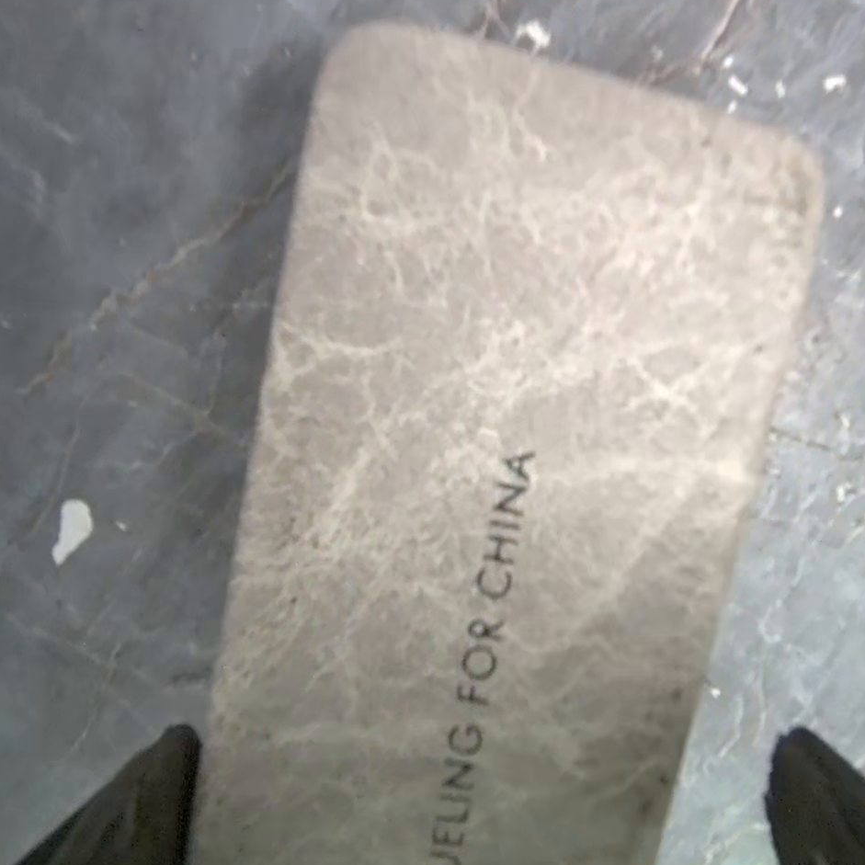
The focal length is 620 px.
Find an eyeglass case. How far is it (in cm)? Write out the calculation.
Position in the image: (532, 374)
Edges: (249, 473), (731, 565)
Span in pixels = √((731 - 249)² + (565 - 473)²) = 491 px
Physical span ≈ 6.3 cm
Depth = focal length · physical span / span in pixels = 620 · 6.3 / 491 = 8.0 cm
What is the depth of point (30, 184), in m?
0.101
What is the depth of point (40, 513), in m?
0.108
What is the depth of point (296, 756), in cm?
7.8
